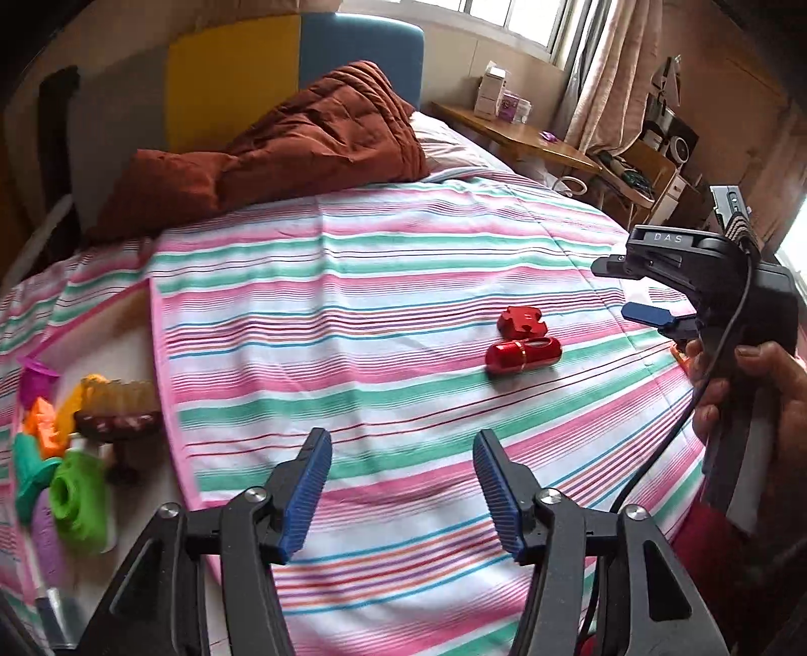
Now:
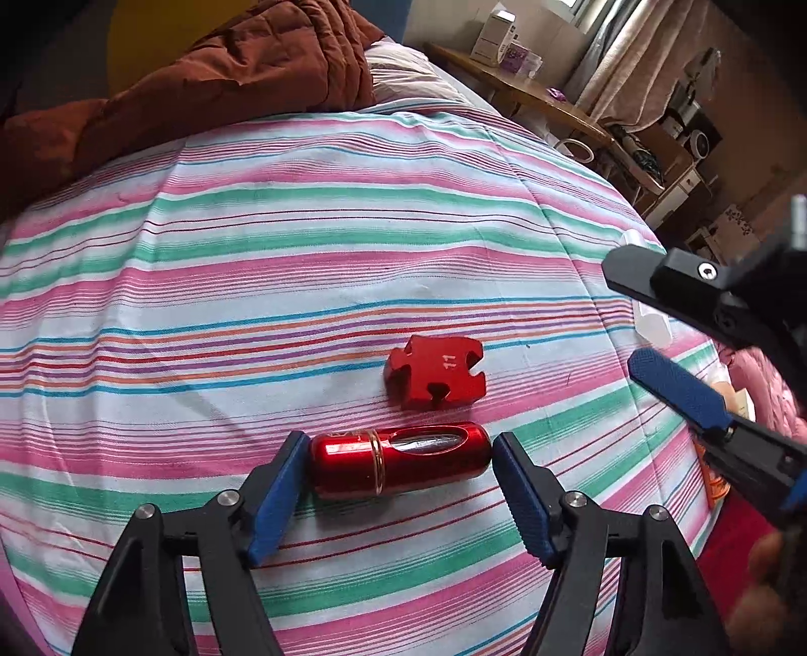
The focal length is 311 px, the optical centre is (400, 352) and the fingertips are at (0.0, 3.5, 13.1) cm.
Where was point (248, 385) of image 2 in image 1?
[433, 333]
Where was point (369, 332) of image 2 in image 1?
[484, 308]
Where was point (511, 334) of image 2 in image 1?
[552, 310]
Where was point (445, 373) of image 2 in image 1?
[527, 321]
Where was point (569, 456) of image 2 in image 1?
[596, 368]
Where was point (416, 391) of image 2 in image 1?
[517, 329]
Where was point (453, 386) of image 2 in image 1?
[533, 326]
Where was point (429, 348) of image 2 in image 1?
[518, 311]
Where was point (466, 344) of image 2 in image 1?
[533, 310]
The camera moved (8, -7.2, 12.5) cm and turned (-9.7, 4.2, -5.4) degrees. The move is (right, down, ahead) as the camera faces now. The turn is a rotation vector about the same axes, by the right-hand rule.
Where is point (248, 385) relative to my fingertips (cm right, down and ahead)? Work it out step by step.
In image 1: (433, 333)
Lens distortion: too large to triangulate
Depth by eye ≈ 12.5 cm
Right of the camera ≈ -6.8 cm
Down from the camera ≈ 1.5 cm
From the fingertips = (right, down, depth) − fingertips = (-6.8, 1.5, 12.5) − (0.0, 3.5, 13.1) = (-6.8, -2.0, -0.6) cm
Would closing now pinch that exact spot? no
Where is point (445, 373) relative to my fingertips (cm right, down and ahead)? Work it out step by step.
In image 1: (527, 321)
Lens distortion: small
Without the rotation = (527, 321) rotated by (9.7, -4.2, 5.4) degrees = (509, 279)
Disparity in y = 279 − 373 = -94 px
Pixels from centre = 279 − 352 = -73 px
Depth = (focal length × move down − pixels from centre × move ahead) / disparity = (311 × (-7.2) − (-73) × 12.5) / (-94) = (-2239.2 − (-912.5)) / (-94) = -1326.7 / (-94) = 14.1 cm
Right of the camera = (x − centre x) × depth / focal length = (445 − 400) × 14.1 / 311 = 2.0 cm
Down from the camera = (y − centre y) × depth / focal length = (373 − 352) × 14.1 / 311 = 1.0 cm
From the fingertips = (right, down, depth) − fingertips = (2.0, 1.0, 14.1) − (0.0, 3.5, 13.1) = (2.0, -2.5, 1.0) cm
Would closing now pinch that exact spot? no
